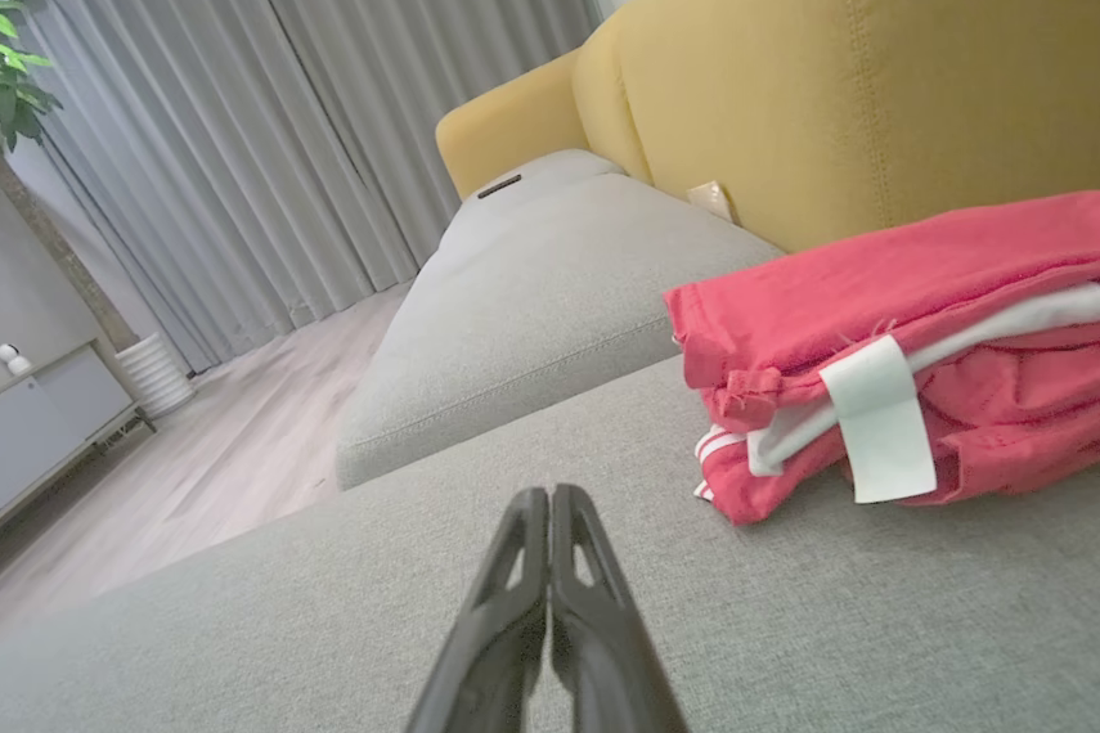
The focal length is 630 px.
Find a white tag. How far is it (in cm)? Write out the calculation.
Location: (870, 387)
Endpoints: (859, 350), (901, 498)
Size in the image = sqrt((901 - 859)**2 + (498 - 350)**2) = 154 px
Real size ~ 5.1 cm
Distance = focal length * real size / size in the image = 630 * 5.1 / 154 = 20.9 cm
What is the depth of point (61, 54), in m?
3.194
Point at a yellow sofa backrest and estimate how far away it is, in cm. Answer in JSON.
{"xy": [887, 81], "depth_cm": 48.9}
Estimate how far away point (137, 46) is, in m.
3.194
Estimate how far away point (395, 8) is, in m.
3.181
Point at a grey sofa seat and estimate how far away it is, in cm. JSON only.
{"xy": [1036, 679], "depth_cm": 16.6}
